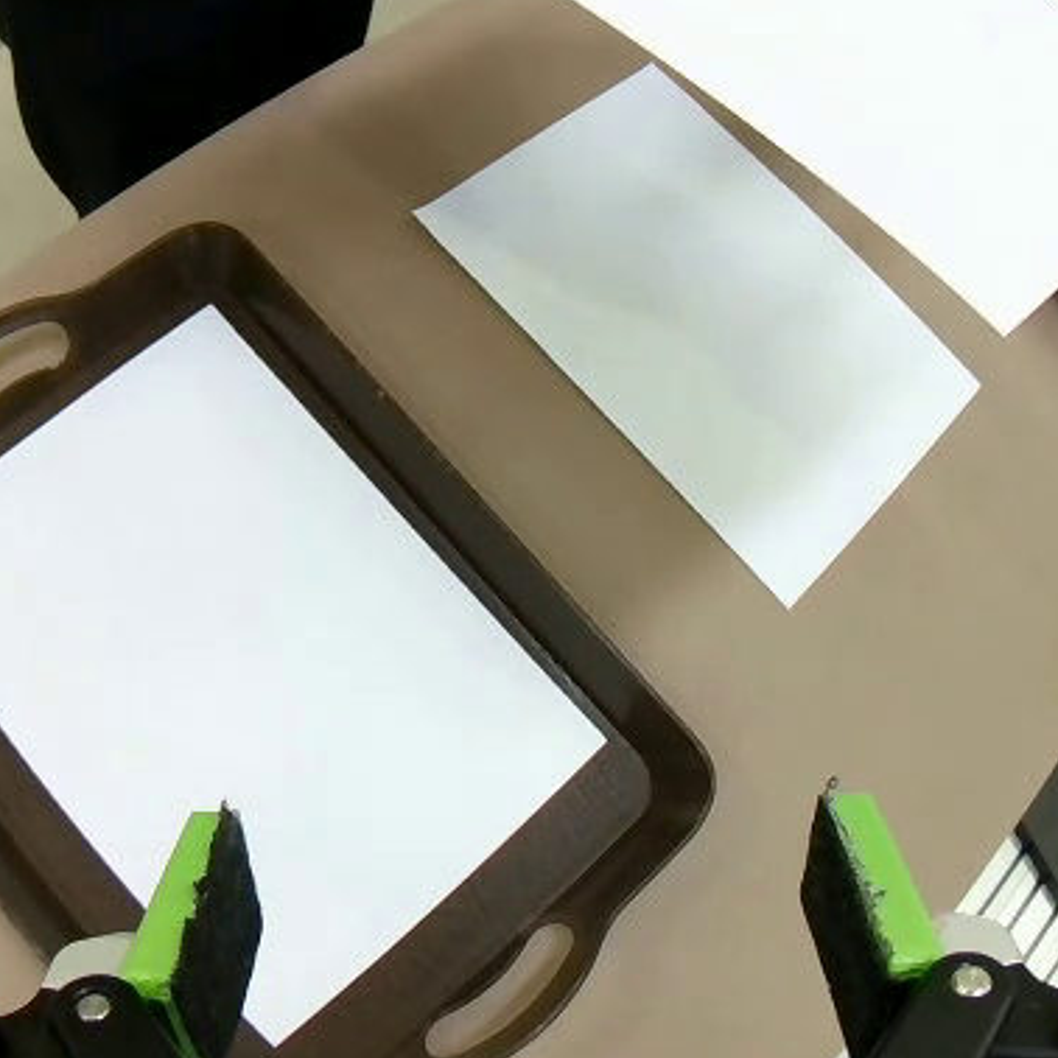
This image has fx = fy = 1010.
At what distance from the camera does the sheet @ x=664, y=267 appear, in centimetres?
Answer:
56 centimetres
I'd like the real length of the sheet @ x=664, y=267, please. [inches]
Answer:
12 inches
